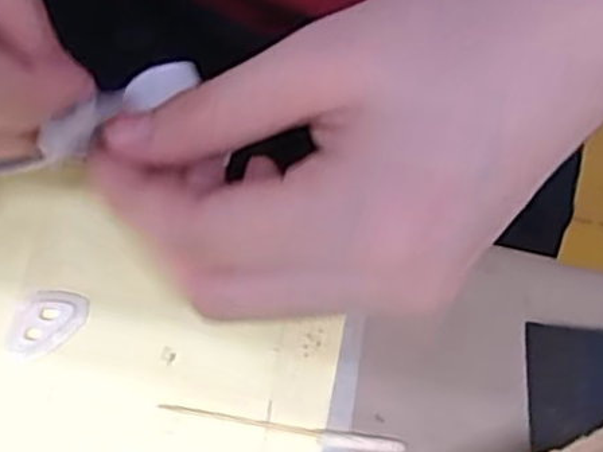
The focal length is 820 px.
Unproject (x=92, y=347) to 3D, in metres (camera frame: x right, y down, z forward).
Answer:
(-0.059, 0.035, 0.226)

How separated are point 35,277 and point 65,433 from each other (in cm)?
4.6

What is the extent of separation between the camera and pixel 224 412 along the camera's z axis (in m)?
0.226

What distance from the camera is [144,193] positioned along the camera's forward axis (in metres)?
0.188

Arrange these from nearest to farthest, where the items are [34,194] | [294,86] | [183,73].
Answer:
[294,86]
[183,73]
[34,194]

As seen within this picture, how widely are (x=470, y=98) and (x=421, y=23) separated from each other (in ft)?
0.079

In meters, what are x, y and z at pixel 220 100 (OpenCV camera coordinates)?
(-0.019, -0.029, 0.191)

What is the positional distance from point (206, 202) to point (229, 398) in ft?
0.236

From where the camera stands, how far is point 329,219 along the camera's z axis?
16.7 centimetres

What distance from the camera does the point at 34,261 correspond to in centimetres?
23.2

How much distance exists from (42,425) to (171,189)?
8.3cm

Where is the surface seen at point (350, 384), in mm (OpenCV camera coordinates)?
(14, 45, 235)

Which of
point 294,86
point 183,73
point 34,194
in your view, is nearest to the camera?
point 294,86

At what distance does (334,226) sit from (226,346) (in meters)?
0.080

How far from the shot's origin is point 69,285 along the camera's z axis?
9.10 inches

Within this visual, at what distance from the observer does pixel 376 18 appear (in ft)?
0.627

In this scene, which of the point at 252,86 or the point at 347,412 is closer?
the point at 252,86

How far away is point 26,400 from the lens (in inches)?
8.62

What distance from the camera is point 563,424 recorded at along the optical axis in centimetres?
22.1

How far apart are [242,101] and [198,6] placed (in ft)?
0.703

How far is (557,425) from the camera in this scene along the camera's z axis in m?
0.223

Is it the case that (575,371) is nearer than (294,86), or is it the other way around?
(294,86)

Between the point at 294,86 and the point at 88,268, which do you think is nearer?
the point at 294,86
